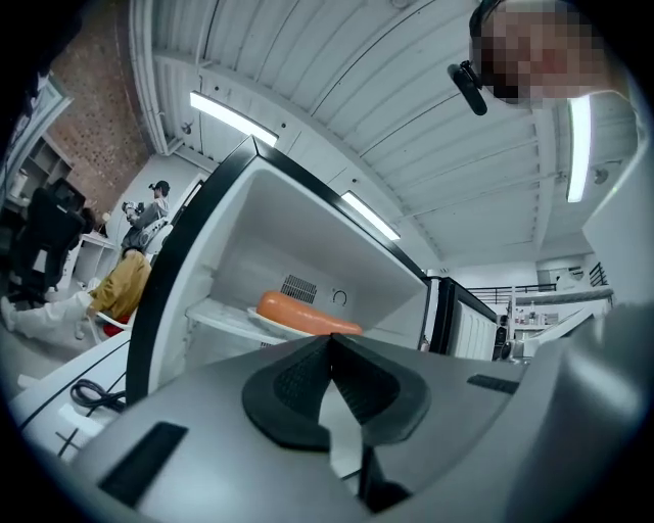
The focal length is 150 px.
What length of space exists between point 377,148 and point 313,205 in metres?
1.841

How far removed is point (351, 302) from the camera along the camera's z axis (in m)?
0.420

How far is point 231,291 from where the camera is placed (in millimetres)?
263

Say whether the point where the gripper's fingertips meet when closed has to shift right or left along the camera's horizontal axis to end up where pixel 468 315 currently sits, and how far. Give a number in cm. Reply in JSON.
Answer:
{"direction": "right", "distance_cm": 29.9}

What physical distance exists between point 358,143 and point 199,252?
1943 millimetres

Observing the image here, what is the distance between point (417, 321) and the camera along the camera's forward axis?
27.3 centimetres

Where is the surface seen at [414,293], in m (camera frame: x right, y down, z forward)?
(0.182, 0.071, 0.298)

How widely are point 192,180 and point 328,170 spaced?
8.708 ft

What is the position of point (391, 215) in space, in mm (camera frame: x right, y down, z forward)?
(954, -678, 2175)

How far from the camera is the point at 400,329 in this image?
291 millimetres

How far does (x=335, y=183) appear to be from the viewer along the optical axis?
85.48 inches

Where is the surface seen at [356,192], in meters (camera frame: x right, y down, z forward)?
(0.423, -1.028, 2.216)

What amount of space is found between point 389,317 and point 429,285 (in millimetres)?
111

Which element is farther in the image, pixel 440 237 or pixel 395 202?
pixel 440 237

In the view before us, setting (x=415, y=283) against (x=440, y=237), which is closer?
(x=415, y=283)

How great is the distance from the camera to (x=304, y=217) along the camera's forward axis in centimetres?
18.3

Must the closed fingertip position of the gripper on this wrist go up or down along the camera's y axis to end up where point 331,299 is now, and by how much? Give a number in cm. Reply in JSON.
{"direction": "down", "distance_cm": 4.9}

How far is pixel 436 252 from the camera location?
2.765m

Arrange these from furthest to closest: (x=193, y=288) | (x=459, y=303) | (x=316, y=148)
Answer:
(x=316, y=148) > (x=459, y=303) > (x=193, y=288)

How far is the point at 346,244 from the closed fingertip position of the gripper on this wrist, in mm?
134

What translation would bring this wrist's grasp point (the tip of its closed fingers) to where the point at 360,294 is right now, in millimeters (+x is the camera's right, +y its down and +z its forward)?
(81, 43, 308)

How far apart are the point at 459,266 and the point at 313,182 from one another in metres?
3.846

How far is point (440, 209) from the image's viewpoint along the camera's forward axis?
1904 mm

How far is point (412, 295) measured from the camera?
11.85 inches

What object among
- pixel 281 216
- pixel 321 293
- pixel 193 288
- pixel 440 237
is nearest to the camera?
pixel 193 288

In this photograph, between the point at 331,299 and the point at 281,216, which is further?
the point at 331,299

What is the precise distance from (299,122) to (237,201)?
5.659 feet
